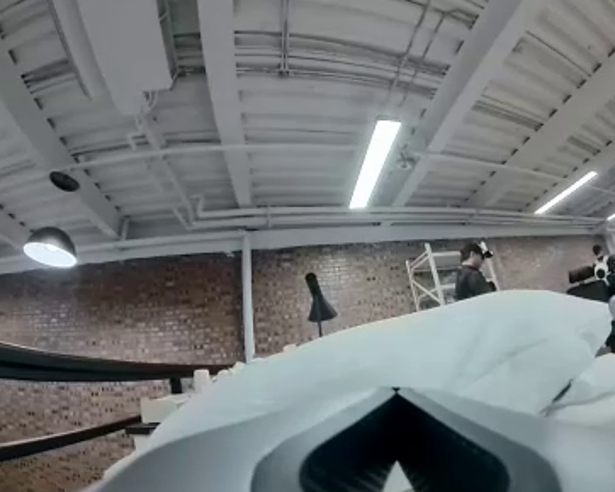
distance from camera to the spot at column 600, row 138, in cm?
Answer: roughly 199.5 cm
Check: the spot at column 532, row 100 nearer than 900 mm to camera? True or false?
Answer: false
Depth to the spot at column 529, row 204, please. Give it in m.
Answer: roughly 3.638 m
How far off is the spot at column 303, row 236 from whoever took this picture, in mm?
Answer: roughly 3546 mm
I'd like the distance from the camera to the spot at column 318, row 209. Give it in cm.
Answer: roughly 320.6 cm
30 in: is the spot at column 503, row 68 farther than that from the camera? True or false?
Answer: true
